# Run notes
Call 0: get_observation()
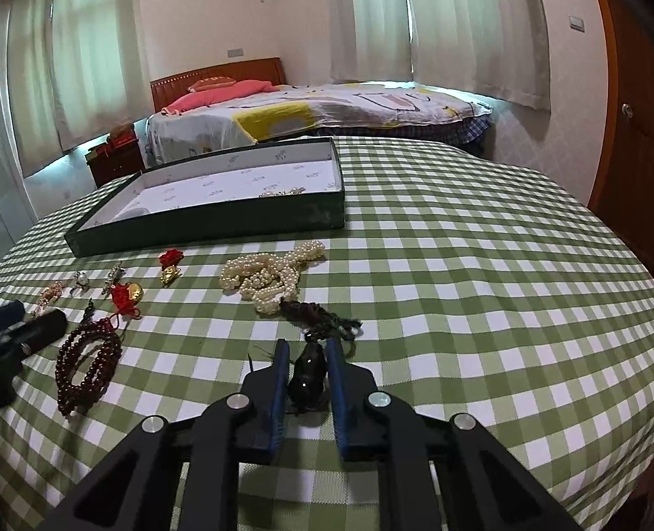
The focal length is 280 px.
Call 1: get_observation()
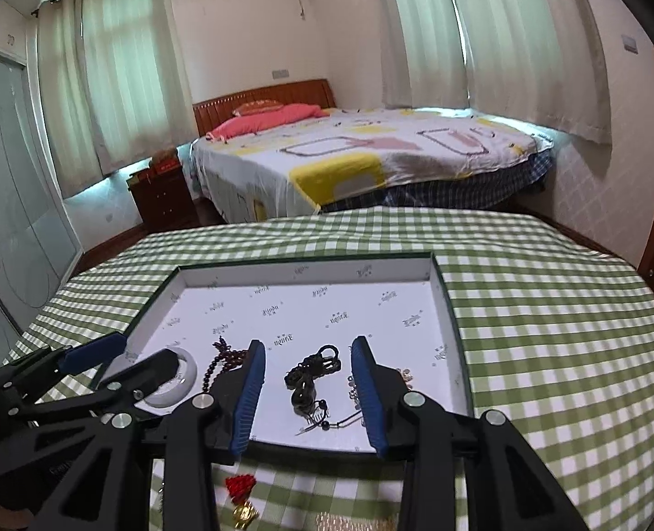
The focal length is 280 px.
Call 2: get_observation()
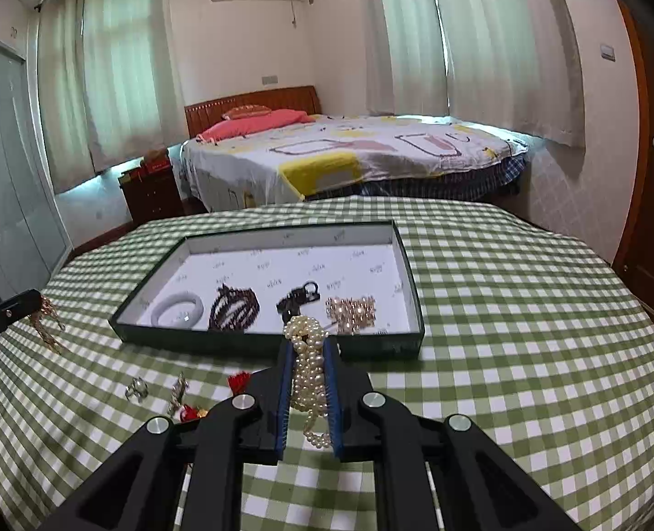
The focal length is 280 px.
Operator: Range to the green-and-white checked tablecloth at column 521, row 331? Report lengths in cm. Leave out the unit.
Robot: 23.2
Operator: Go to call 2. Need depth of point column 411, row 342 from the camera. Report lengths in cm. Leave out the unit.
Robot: 21.2
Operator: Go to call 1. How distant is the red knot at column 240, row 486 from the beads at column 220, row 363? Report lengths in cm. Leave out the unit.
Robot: 12.9
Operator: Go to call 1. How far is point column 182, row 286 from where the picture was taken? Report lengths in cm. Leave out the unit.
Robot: 35.4
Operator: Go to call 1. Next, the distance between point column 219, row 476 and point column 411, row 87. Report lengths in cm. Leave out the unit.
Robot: 211.0
